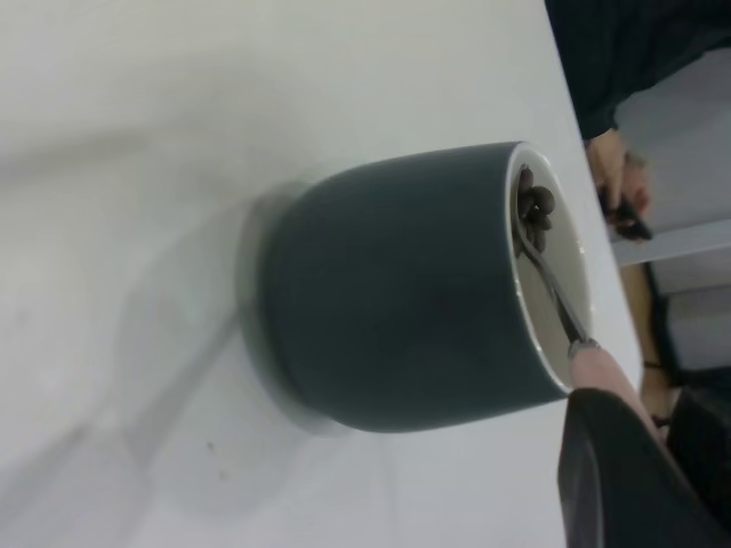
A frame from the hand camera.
Straight-line distance, the surface at x=673, y=53 to the surface at x=304, y=29: 80.2cm.
Relative to the camera, the surface at x=128, y=240 sits at a depth of 19.2cm.
The real-world distance between the surface at x=623, y=243 and the surface at x=709, y=216 is approximately 17.3cm.
In the comparison between the surface at x=709, y=216 and the surface at x=304, y=29, the closer to the camera is the surface at x=304, y=29.
Along the camera's viewing axis, the surface at x=24, y=522 is 15.3cm out.
Between the surface at x=673, y=53 and the surface at x=80, y=411, the one that comes first in depth is the surface at x=80, y=411.
From the lens, the surface at x=623, y=243 is about 149.8cm away.
